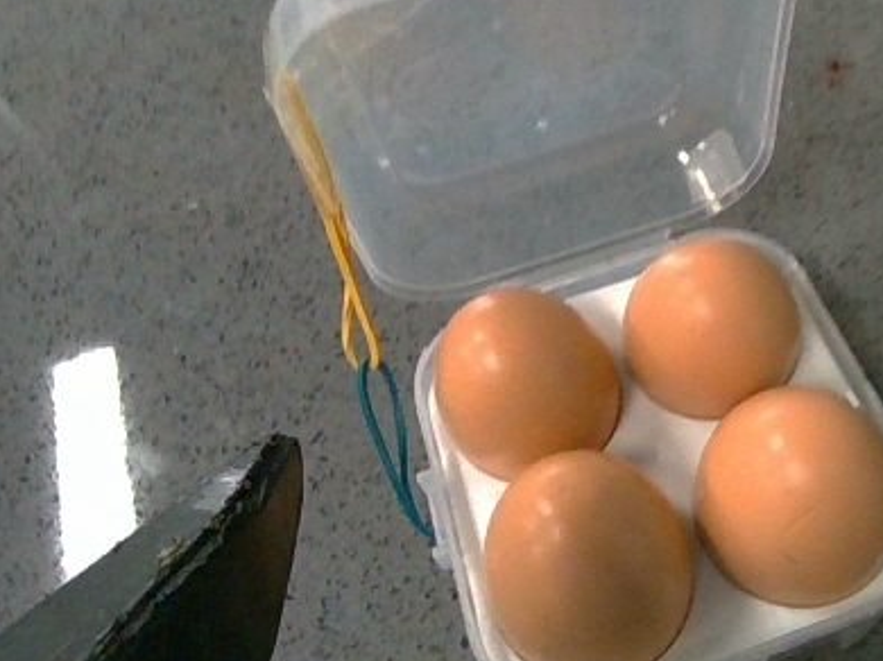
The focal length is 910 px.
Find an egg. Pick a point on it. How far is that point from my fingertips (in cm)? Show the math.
Where the fingertips would meet: pixel (650, 460), depth ≈ 10.0 cm
Egg: pixel (795, 494), depth ≈ 17.3 cm
Forward = object depth - fingertip depth = 17.3 - 10.0 = 7.3 cm
Right of the fingertips ≈ 3.4 cm
Down from the fingertips ≈ 2.3 cm
Distance = √(forward² + right² + down²) = √(7.3² + 3.4² + 2.3²) = 8.4 cm
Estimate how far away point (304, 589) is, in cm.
23.0
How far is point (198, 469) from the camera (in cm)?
25.5
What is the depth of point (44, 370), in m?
0.283
